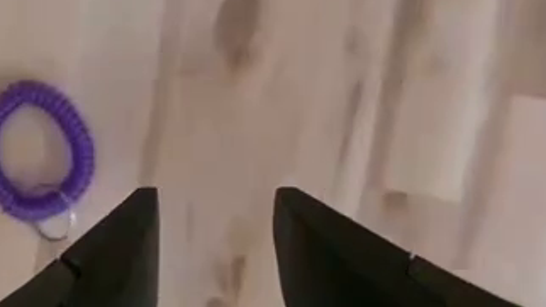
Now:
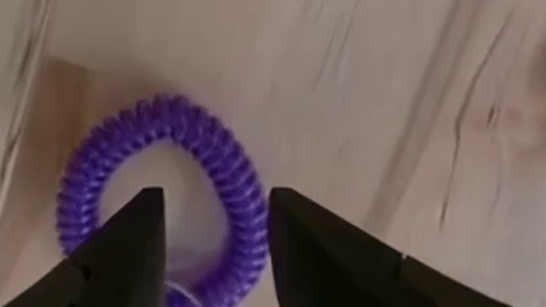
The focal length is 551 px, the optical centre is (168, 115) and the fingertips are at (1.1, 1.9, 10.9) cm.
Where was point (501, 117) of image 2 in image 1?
[203, 66]
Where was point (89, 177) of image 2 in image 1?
out of view
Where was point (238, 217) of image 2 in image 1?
[76, 144]
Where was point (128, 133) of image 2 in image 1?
[5, 103]
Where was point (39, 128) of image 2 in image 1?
out of view
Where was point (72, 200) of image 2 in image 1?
out of view
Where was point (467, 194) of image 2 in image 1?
[198, 111]
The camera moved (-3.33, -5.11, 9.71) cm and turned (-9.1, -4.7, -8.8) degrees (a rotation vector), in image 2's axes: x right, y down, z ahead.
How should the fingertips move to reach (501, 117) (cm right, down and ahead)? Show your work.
Match in image 1: (203, 66)
Lens distortion: small
Without the rotation = (203, 66) rotated by (9.1, 4.7, 8.8) degrees = (264, -15)
Disparity in x = 264 − 501 = -237 px
Pixels from centre = 264 − 168 = 96 px
Depth = (focal length × move right − pixels from centre × move ahead) ÷ disparity = (551 × (-3.33) − 96 × 9.71) ÷ (-237) = (-1834.83 − 932.16) ÷ (-237) = -2766.99 ÷ (-237) = 11.7 cm
Right of the camera = (x − centre x) × depth ÷ focal length = (501 − 168) × 11.7 ÷ 551 = 7.1 cm
Down from the camera = (y − centre y) × depth ÷ focal length = (117 − 115) × 11.7 ÷ 551 = 0.0 cm
From the fingertips = (right, down, depth) − fingertips = (7.1, 0.0, 11.7) − (1.1, 1.9, 10.9) = (6.0, -1.9, 0.8) cm
Between the fingers? no
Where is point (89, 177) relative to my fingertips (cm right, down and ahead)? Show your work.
Match in image 1: out of view, so can't triangulate
Depth by eye ≈ 12.1 cm
Right of the camera = (x − centre x) × depth ÷ focal length = (89 − 168) × 12.1 ÷ 551 = -1.7 cm
Down from the camera = (y − centre y) × depth ÷ focal length = (177 − 115) × 12.1 ÷ 551 = 1.4 cm
From the fingertips = (right, down, depth) − fingertips = (-1.7, 1.4, 12.1) − (1.1, 1.9, 10.9) = (-2.8, -0.5, 1.2) cm
Between the fingers? maybe
